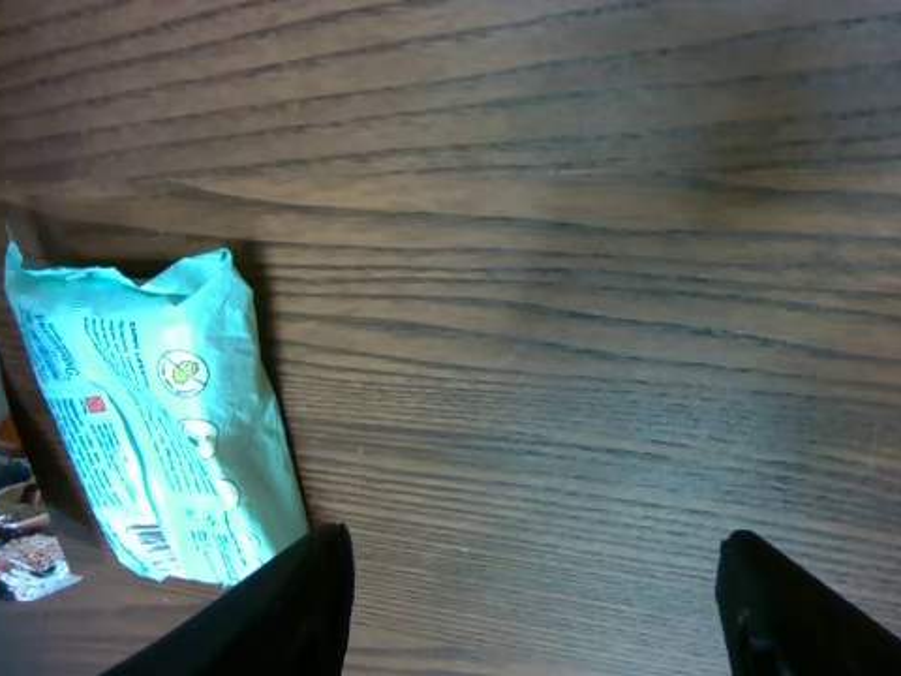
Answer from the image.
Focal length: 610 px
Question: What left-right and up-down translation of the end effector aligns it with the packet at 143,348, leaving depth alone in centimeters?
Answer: Left 10.3 cm / up 0.4 cm

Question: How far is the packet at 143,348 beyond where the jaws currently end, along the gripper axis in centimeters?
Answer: 6.7 cm

